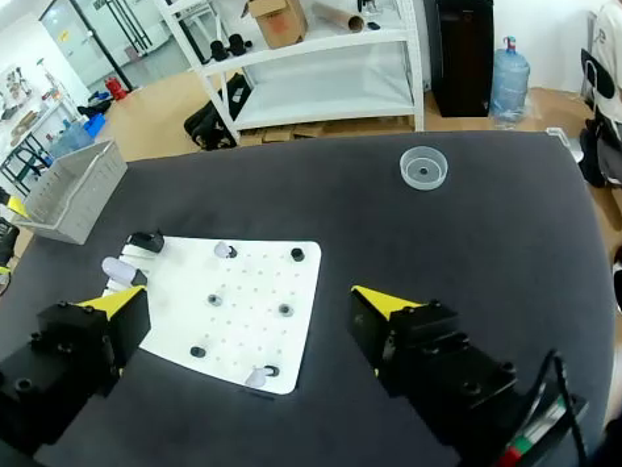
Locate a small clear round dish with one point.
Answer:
(421, 165)

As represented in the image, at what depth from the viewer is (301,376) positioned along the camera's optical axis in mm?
233

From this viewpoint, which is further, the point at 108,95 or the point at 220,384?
the point at 108,95

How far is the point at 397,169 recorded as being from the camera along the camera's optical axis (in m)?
0.336

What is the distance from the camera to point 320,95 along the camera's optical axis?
1.521 metres

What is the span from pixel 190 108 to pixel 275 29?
1576 mm

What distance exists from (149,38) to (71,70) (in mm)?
1929

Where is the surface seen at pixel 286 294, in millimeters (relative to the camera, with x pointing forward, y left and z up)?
(275, 24, -61)

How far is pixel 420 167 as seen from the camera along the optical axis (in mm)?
325

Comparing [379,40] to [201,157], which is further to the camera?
[379,40]

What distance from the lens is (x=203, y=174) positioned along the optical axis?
0.424 metres

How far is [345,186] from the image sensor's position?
0.342m

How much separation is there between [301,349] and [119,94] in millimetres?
4537

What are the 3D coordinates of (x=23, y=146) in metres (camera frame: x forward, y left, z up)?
(1.979, 3.654, 0.990)

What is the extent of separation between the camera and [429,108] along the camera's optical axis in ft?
4.819

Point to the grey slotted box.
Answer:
[70,191]

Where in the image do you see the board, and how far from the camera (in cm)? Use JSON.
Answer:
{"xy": [249, 337], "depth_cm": 25.6}

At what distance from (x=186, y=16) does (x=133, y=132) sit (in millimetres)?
1581

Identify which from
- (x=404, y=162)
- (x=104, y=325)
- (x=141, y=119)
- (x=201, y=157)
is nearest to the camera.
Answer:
(x=104, y=325)

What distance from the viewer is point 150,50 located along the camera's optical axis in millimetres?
2714
